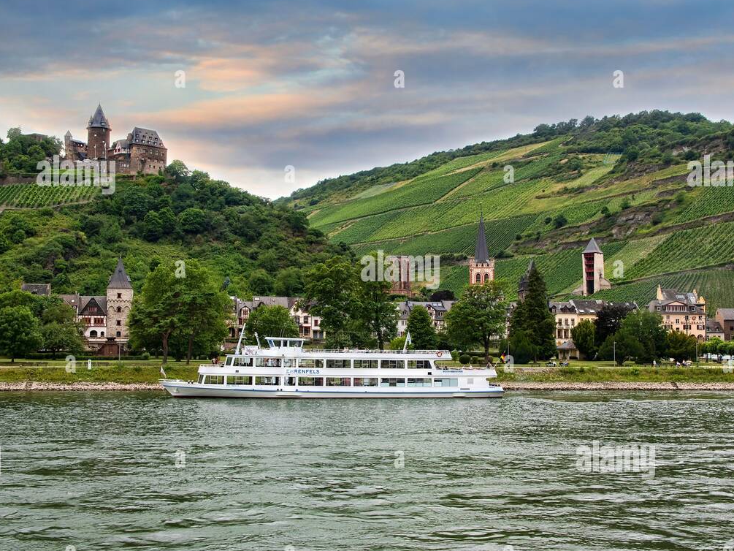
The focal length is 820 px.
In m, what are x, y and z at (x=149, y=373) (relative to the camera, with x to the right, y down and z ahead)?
(-18.71, 8.42, 71.32)

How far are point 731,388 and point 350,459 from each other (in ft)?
172

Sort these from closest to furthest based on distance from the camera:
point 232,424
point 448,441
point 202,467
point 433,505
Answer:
point 433,505 < point 202,467 < point 448,441 < point 232,424

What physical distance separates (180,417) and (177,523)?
2665 centimetres

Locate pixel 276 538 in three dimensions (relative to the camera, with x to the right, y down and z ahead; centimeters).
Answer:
(-211, 613, 1909)

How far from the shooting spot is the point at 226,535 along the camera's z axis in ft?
63.4

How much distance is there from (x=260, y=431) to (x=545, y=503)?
2056 centimetres

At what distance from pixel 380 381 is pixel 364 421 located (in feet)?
65.6

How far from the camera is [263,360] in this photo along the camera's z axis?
65.4 meters

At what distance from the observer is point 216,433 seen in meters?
38.9

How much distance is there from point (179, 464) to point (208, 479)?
327 cm

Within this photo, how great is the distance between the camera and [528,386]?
7262 cm

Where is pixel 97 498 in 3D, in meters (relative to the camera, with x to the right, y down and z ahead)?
(-7.61, 6.29, 23.36)

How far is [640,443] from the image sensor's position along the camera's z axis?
113 feet

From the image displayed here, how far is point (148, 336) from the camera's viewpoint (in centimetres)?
8039

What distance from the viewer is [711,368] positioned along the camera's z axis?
78.3m

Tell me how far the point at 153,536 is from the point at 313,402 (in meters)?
41.1

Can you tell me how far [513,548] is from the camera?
18.0m

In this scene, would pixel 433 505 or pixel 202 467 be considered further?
pixel 202 467

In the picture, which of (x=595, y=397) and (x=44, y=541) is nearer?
(x=44, y=541)

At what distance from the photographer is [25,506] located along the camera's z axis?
22299 mm

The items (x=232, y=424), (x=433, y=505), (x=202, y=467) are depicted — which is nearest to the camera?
(x=433, y=505)

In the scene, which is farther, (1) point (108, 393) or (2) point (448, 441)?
(1) point (108, 393)
